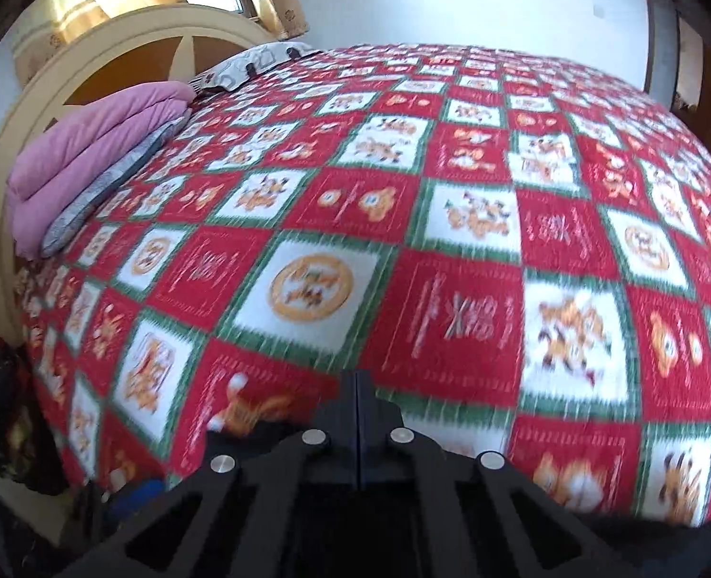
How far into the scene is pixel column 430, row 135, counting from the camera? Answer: 29.8 centimeters
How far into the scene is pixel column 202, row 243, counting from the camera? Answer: 23.3 centimeters
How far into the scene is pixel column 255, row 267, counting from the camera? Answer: 20.0 centimeters
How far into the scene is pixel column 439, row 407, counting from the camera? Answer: 13.2 centimeters
